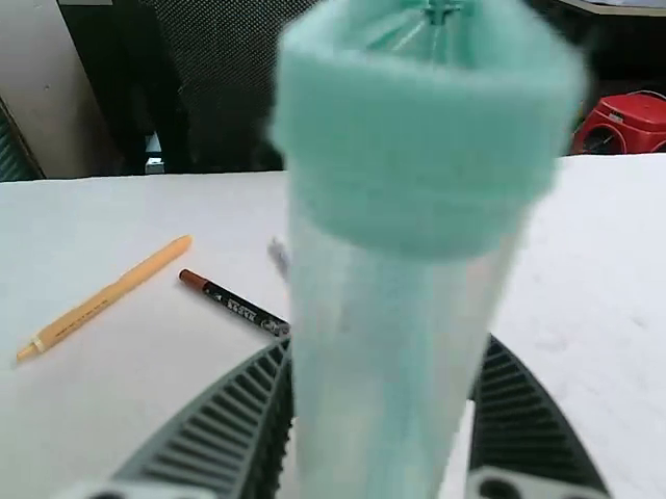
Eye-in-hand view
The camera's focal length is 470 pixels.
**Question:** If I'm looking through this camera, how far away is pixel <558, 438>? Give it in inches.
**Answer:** Around 3.4 in

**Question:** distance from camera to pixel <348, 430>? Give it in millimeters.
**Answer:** Around 112 mm

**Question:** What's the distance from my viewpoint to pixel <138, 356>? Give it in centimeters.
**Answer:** Around 28.2 cm

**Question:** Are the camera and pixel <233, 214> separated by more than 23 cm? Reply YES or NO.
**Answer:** YES

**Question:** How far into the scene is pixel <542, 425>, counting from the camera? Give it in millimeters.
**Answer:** Around 91 mm

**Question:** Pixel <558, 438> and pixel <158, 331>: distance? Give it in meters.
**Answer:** Around 0.260 m

